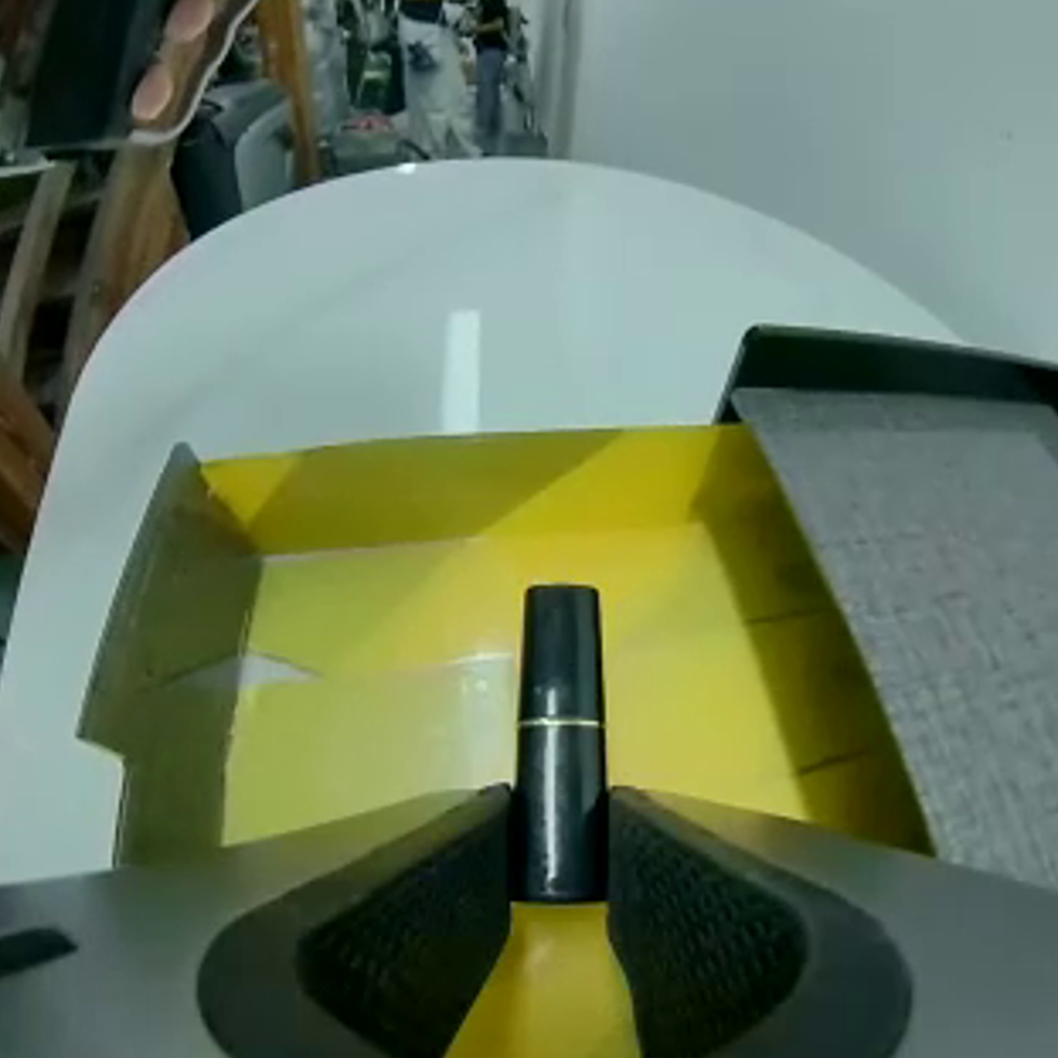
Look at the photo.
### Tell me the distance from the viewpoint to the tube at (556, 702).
4.8 inches.

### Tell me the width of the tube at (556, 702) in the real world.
0.8 inches.

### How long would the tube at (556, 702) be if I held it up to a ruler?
3.1 inches.

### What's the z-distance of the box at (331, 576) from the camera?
6.1 inches.

